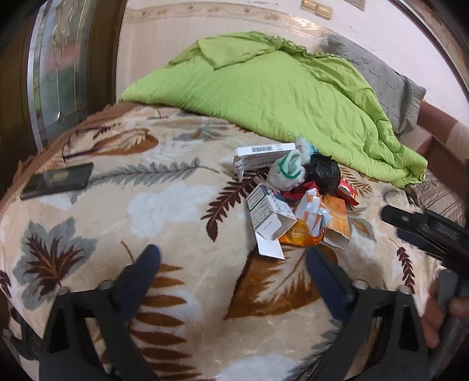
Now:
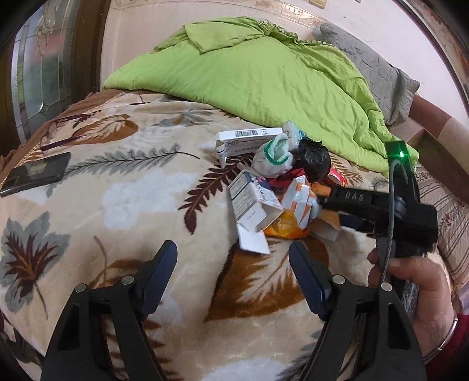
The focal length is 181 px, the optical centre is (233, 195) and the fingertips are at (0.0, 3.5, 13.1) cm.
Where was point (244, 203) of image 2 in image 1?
[261, 213]
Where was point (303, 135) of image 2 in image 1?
[314, 150]
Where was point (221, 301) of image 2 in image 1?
[239, 301]
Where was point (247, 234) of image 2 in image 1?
[264, 242]
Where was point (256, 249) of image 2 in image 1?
[273, 255]
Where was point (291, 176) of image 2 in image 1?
[304, 189]
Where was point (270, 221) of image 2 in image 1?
[285, 230]
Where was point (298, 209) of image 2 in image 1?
[310, 219]
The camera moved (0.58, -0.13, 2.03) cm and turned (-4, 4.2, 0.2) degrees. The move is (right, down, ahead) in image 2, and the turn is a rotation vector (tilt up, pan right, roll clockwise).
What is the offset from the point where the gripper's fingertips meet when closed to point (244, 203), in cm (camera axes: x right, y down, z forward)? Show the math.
Same point in image 1: (261, 213)
Lens distortion: small
Without the rotation = (261, 213) rotated by (4, -4.2, -0.2) degrees = (247, 200)
Disparity in x = 247 − 244 = 3 px, too small to triangulate
Depth ≈ 19.5 cm
Right of the camera = (x − centre x) × depth / focal length = (244 − 233) × 19.5 / 181 = 1.2 cm
Down from the camera = (y − centre y) × depth / focal length = (203 − 195) × 19.5 / 181 = 0.9 cm
From the fingertips = (right, down, depth) − fingertips = (1.2, 0.9, 19.5) − (0.0, 3.5, 13.1) = (1.2, -2.6, 6.4) cm
Would closing now pinch that exact spot? no
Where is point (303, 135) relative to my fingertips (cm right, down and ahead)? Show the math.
Same point in image 1: (314, 150)
Lens distortion: small
Without the rotation = (314, 150) rotated by (4, -4.2, -0.2) degrees = (300, 138)
Disparity in x = 300 − 303 = -3 px, too small to triangulate
Depth ≈ 28.1 cm
Right of the camera ≈ 11.9 cm
Down from the camera ≈ -10.3 cm
From the fingertips = (right, down, depth) − fingertips = (11.9, -10.3, 28.1) − (0.0, 3.5, 13.1) = (11.9, -13.8, 15.0) cm
Would closing now pinch that exact spot? no
